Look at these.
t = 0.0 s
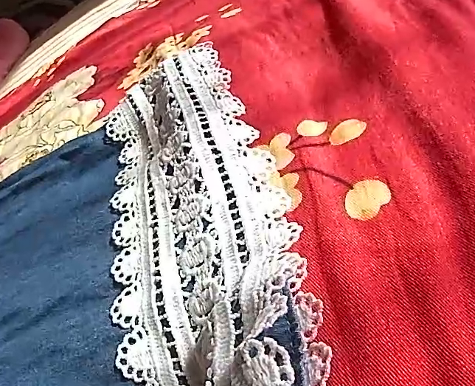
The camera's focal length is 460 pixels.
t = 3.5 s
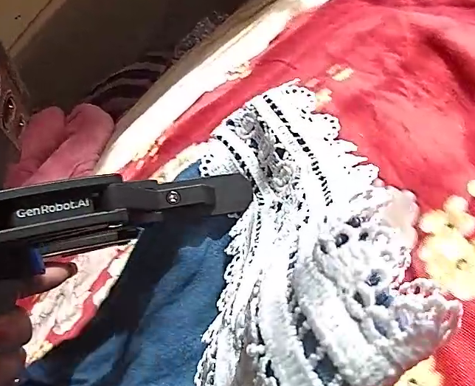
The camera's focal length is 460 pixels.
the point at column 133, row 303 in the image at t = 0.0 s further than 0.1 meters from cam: Yes.
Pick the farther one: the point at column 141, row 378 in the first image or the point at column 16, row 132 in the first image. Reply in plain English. Of the point at column 141, row 378 in the first image and the point at column 16, row 132 in the first image, the one with the larger depth is the point at column 16, row 132 in the first image.
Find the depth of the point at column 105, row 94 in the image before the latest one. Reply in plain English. From where the picture was taken, the point at column 105, row 94 in the image before the latest one is about 0.373 meters away.
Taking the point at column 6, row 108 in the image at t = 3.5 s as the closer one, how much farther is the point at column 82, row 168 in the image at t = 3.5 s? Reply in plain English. The extra depth of the point at column 82, row 168 in the image at t = 3.5 s over the point at column 6, row 108 in the image at t = 3.5 s is 1.004 meters.
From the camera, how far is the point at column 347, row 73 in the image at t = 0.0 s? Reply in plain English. The distance between the lens and the point at column 347, row 73 in the image at t = 0.0 s is 0.203 meters.
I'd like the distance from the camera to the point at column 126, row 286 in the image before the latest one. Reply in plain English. The photo places the point at column 126, row 286 in the image before the latest one at a depth of 0.157 meters.
